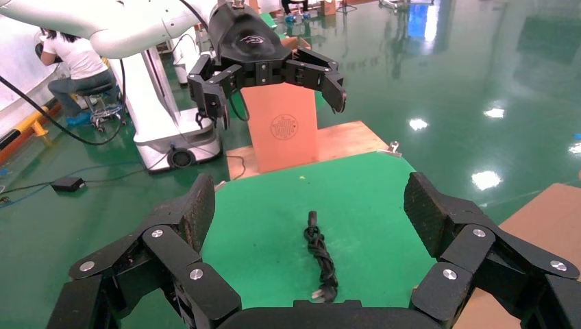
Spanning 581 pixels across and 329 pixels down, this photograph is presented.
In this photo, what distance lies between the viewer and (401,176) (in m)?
0.833

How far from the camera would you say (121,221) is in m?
0.747

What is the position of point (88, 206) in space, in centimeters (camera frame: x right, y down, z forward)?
(-54.7, 10.4, 79.5)

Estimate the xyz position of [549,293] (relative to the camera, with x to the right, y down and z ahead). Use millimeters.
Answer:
(70, 34, 81)

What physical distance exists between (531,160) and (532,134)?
157 mm

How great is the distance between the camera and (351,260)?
61.3cm

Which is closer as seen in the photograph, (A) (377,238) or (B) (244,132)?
(A) (377,238)

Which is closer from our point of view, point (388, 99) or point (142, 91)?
point (142, 91)

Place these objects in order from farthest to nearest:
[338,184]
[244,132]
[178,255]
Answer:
[244,132], [338,184], [178,255]

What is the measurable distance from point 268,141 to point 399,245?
0.435 metres

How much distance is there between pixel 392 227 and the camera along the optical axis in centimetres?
68.0

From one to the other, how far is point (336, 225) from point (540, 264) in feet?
2.020

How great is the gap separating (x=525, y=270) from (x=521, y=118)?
3.886 ft

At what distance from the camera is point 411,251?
621mm

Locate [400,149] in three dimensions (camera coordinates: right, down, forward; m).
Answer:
(0.340, -0.057, 0.941)

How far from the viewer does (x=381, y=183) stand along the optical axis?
0.815 metres

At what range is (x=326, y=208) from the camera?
0.743 m

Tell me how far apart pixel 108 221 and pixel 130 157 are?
307 mm

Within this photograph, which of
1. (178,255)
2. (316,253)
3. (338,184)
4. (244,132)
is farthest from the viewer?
(244,132)

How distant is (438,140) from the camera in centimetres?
96.5

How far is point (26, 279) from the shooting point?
24.18 inches

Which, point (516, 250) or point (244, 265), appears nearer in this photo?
point (516, 250)
